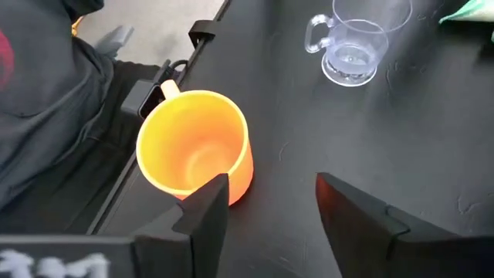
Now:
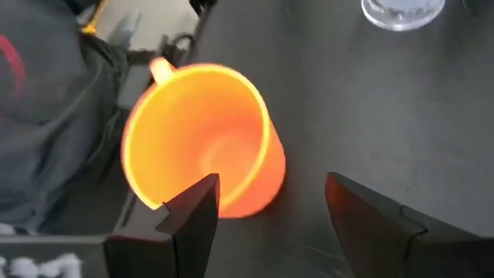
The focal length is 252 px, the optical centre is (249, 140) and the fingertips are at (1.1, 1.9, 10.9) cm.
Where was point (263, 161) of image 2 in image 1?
[236, 170]
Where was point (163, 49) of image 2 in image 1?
[165, 69]
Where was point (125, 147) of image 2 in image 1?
[139, 142]
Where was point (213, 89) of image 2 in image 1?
[208, 108]
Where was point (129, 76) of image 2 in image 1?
[133, 87]
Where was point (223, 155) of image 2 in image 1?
[204, 161]
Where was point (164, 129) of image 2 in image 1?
[166, 133]
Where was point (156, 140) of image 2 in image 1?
[159, 141]
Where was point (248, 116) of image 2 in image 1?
[230, 134]
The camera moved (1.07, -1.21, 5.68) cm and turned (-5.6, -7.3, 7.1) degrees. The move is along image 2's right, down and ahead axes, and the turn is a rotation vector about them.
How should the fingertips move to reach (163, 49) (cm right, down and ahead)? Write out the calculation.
Match in image 1: (165, 69)
Lens distortion: small
Without the rotation = (165, 69) rotated by (5.6, 7.3, -7.1) degrees = (188, 54)
Disparity in x = 188 - 163 = 25 px
Pixels from centre = 188 - 249 = -61 px
Depth = (focal length * move right - pixels from centre * move ahead) / disparity = (252 * 1.07 - (-61) * 5.68) / 25 = (269.64 - (-346.48)) / 25 = 616.12 / 25 = 24.6 cm
Right of the camera ~ -8.5 cm
Down from the camera ~ -9.0 cm
Offset = (right, down, depth) - fingertips = (-8.5, -9.0, 24.6) - (1.1, 1.9, 10.9) = (-9.6, -10.9, 13.7) cm
Between the fingers? no
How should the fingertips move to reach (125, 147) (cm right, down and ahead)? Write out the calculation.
Match in image 1: (139, 142)
Lens distortion: small
Without the rotation = (139, 142) rotated by (5.6, 7.3, -7.1) degrees = (175, 129)
Disparity in x = 175 - 125 = 50 px
Pixels from centre = 175 - 249 = -74 px
Depth = (focal length * move right - pixels from centre * move ahead) / disparity = (252 * 1.07 - (-74) * 5.68) / 50 = (269.64 - (-420.32)) / 50 = 689.96 / 50 = 13.8 cm
Right of the camera = (x - centre x) * depth / focal length = (125 - 249) * 13.8 / 252 = -6.8 cm
Down from the camera = (y - centre y) * depth / focal length = (147 - 140) * 13.8 / 252 = 0.4 cm
Offset = (right, down, depth) - fingertips = (-6.8, 0.4, 13.8) - (1.1, 1.9, 10.9) = (-7.9, -1.5, 2.9) cm
Between the fingers? no
